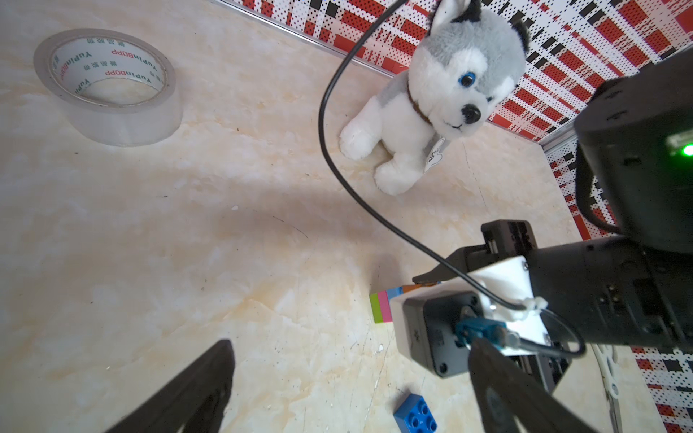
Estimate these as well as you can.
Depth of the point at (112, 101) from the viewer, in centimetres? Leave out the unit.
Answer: 25.5
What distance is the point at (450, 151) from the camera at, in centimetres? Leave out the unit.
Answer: 49.8
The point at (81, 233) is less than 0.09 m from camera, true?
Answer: No.
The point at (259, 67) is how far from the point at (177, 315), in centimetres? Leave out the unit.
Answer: 32.3
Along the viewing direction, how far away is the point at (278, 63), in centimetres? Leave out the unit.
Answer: 38.0
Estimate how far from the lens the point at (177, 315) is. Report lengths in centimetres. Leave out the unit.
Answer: 21.4
